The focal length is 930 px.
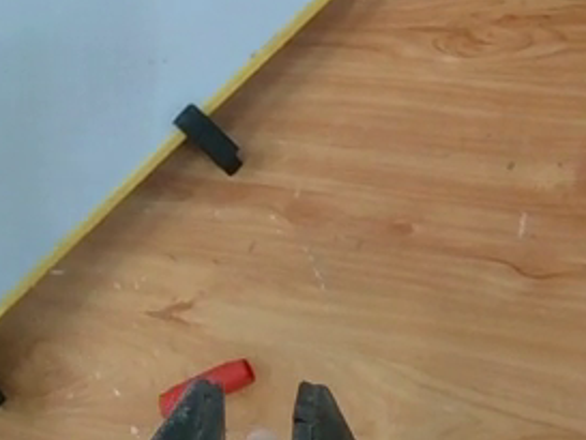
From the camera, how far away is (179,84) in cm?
43.2

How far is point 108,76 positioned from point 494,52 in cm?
17.6

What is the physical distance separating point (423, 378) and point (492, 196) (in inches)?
3.34

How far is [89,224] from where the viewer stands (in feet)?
1.410

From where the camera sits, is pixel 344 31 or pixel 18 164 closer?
pixel 18 164

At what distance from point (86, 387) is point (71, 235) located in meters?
0.071

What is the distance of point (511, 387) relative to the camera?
35.1 centimetres

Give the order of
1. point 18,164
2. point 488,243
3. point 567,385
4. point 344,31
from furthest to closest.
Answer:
point 344,31 → point 18,164 → point 488,243 → point 567,385

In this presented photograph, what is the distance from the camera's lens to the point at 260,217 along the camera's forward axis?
43.1cm

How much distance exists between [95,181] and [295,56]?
0.393ft

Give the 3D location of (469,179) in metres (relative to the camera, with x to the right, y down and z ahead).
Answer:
(0.076, -0.017, 0.402)

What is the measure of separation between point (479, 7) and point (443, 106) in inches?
2.20

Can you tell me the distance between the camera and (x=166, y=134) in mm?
433

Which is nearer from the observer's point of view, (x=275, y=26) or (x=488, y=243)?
(x=488, y=243)

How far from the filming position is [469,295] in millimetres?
376

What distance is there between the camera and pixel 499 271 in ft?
1.234

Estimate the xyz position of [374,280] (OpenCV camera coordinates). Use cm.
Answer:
(3.5, 2.6, 39.5)

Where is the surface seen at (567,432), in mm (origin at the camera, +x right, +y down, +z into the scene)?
(102, 79, 336)

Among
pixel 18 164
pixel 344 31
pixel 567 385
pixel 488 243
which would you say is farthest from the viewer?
pixel 344 31

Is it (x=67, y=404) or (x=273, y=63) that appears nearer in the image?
(x=67, y=404)

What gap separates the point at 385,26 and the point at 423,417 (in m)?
0.199

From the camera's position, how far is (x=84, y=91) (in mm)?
421

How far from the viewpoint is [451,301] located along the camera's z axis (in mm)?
378
